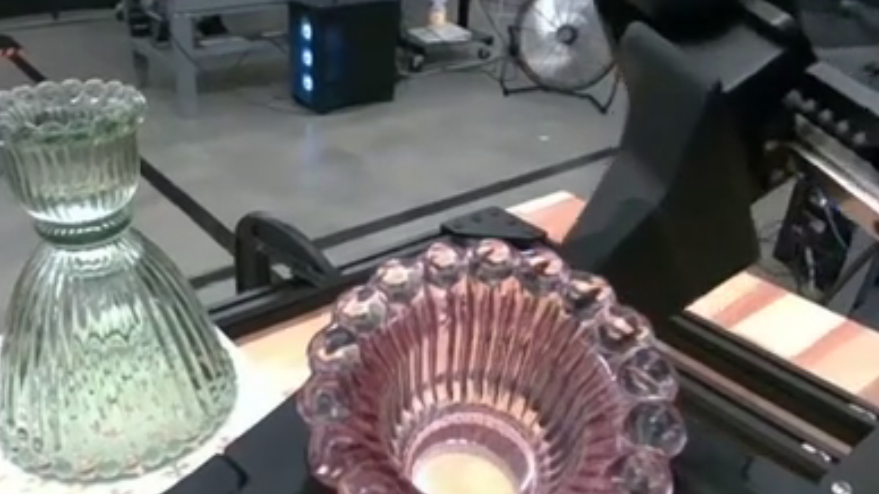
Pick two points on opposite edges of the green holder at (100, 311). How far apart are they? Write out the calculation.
Real size: about 11.3 cm
Opposite edges: (91, 80), (121, 476)
Apparent size = sqrt((121 - 91)^2 + (476 - 80)^2) = 397 px
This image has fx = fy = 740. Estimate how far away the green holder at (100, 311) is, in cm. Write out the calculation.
Distance from the camera = focal length * real size / apparent size = 740 * 11.3 / 397 = 21.1 cm
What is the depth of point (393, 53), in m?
3.636
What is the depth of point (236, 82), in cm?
403.5
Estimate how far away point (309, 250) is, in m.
0.549
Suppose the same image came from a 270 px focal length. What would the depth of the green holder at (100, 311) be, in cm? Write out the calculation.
Distance from the camera = focal length * real size / apparent size = 270 * 11.3 / 397 = 7.7 cm
